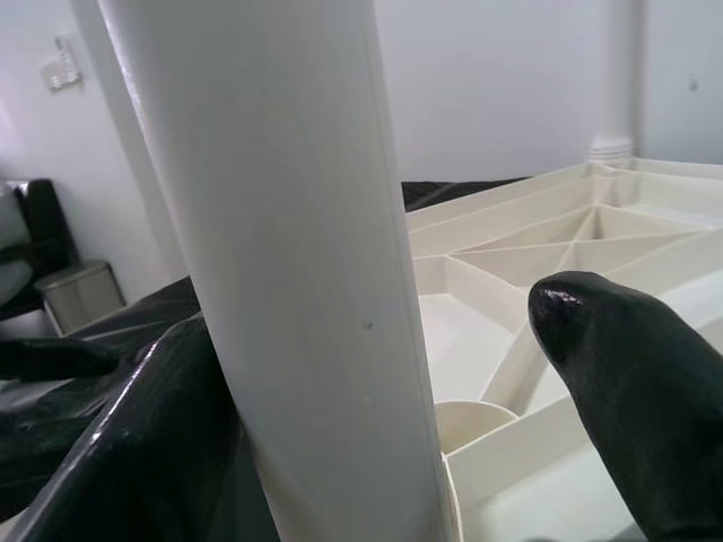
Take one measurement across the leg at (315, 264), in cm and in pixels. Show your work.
Physical size ≈ 3.3 cm
Endpoints: (194, 284), (409, 250)
Apparent size = √((409 - 194)² + (284 - 250)²) = 218 px
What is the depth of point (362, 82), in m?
0.061
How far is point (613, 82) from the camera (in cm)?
56.1
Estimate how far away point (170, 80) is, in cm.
5.7
